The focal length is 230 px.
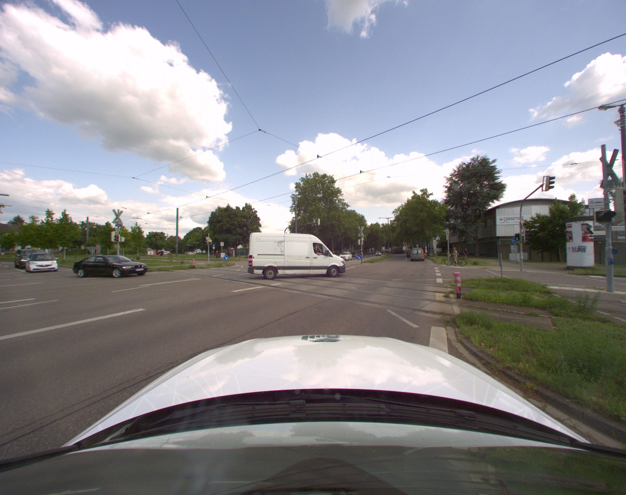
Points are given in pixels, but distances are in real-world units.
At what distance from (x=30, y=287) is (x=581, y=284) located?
24.3 metres

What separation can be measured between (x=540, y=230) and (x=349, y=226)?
38145mm

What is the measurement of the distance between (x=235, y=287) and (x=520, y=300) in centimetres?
979

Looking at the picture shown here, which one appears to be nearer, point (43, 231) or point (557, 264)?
point (557, 264)

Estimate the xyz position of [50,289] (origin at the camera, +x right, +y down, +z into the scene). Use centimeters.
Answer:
(-1101, 177, 965)

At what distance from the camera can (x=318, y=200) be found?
47.8 m

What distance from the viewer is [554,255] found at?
98.0 feet

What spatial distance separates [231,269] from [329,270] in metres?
9.98

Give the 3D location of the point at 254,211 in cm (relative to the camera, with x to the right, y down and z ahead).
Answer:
(-1576, -859, 5893)

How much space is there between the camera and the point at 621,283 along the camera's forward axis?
1028cm

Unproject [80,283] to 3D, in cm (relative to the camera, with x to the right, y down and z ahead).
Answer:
(-1187, 185, 1171)

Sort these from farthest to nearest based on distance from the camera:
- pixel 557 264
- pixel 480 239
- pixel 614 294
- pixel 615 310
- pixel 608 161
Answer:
1. pixel 480 239
2. pixel 557 264
3. pixel 608 161
4. pixel 614 294
5. pixel 615 310

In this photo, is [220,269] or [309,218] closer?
[220,269]

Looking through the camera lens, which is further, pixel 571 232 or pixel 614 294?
pixel 571 232

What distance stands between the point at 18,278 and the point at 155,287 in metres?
13.6

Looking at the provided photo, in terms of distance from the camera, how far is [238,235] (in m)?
52.1

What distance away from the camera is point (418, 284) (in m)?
10.5

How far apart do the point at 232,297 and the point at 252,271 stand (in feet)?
17.1

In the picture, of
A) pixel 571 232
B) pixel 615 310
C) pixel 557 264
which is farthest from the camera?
pixel 557 264

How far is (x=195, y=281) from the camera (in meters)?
11.9

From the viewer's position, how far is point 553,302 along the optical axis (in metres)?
5.87

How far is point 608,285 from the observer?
387 inches

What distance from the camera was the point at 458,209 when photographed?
136 feet
